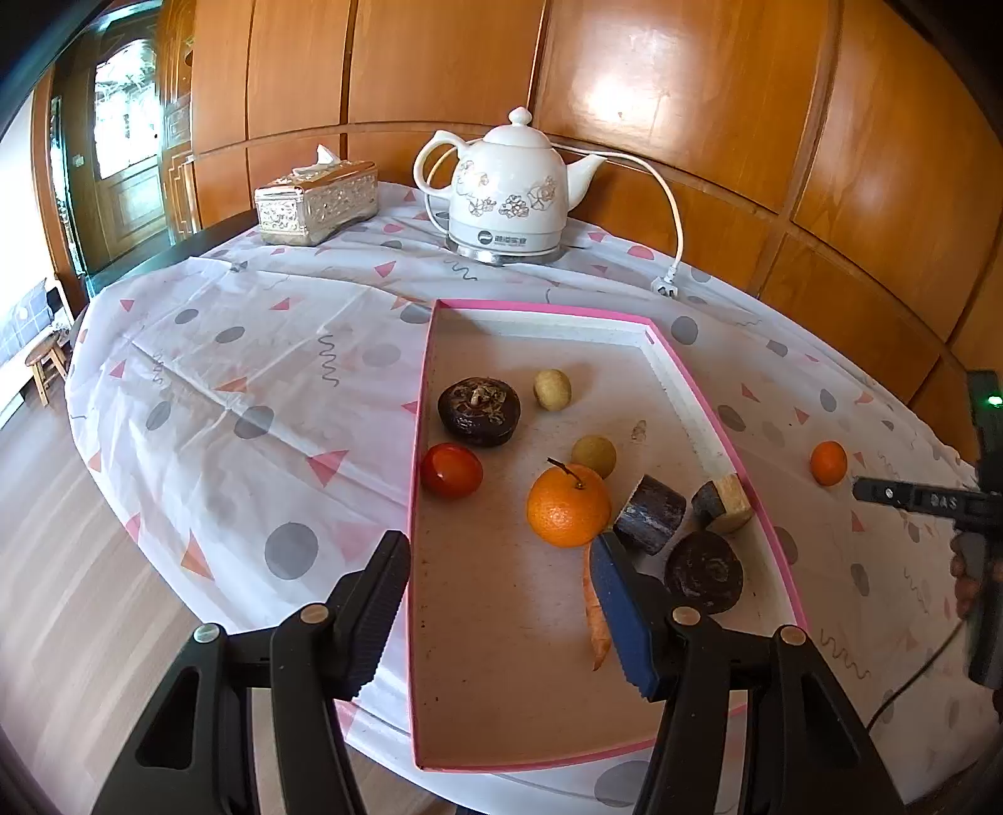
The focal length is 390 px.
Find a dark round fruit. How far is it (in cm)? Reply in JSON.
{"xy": [705, 575], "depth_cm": 15.7}
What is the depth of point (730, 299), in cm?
44.1
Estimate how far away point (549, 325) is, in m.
0.31
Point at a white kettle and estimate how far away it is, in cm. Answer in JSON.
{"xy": [509, 194], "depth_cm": 36.3}
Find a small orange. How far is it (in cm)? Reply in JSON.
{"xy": [569, 499], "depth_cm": 16.8}
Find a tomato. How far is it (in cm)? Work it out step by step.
Location: (451, 471)
Endpoints: (424, 457), (479, 485)
Apparent size = sqrt((479 - 424)^2 + (485 - 457)^2) = 62 px
True size ≈ 3.0 cm
Depth = focal length * true size / apparent size = 390 * 3.0 / 62 = 18.9 cm
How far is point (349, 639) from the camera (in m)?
0.07
